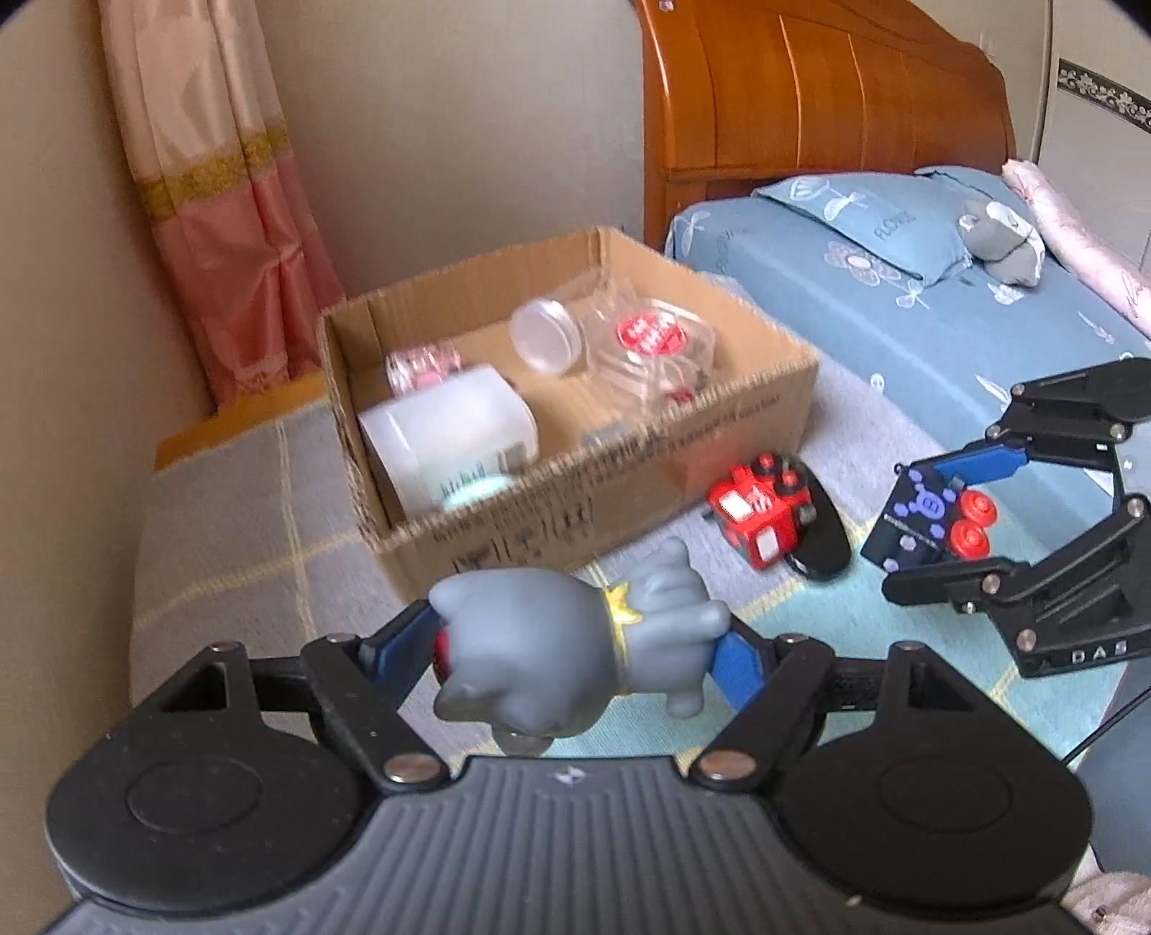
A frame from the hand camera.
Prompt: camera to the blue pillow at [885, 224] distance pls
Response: 787 millimeters

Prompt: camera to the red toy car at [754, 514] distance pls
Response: 257 millimeters

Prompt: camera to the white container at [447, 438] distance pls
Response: 271 millimeters

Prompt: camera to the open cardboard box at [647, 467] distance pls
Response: 252 millimeters

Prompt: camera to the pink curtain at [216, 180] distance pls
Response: 474 millimeters

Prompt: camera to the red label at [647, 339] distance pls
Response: 323 millimeters

